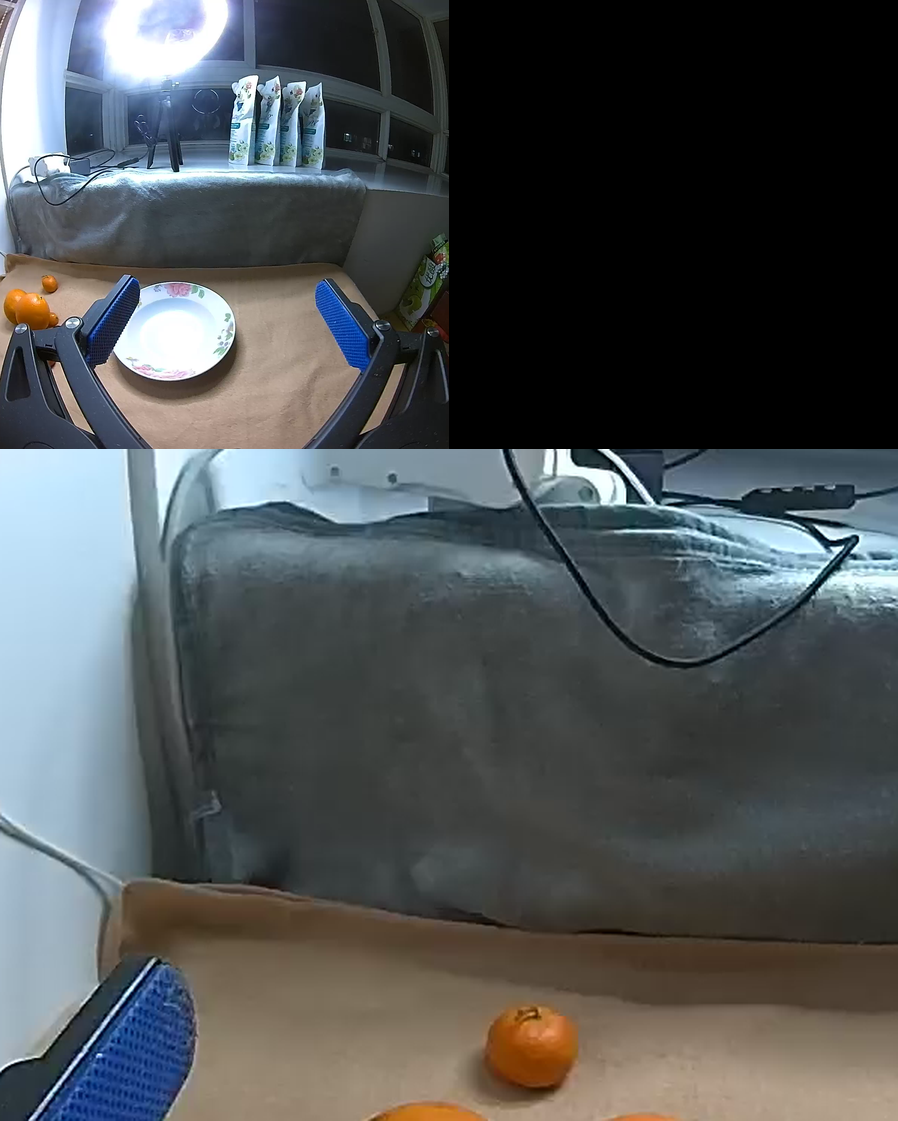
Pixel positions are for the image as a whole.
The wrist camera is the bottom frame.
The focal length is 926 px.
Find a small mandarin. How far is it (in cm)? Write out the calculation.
Location: (529, 1047)
Endpoints: (486, 1038), (577, 1058)
Span in pixels = √((577 − 486)² + (1058 − 1038)²) = 93 px
Real span ≈ 3.8 cm
Depth = focal length × real span ÷ span in pixels = 926 × 3.8 ÷ 93 = 37.8 cm
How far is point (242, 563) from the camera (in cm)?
40.6
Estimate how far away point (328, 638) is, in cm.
41.0
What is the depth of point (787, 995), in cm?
41.1
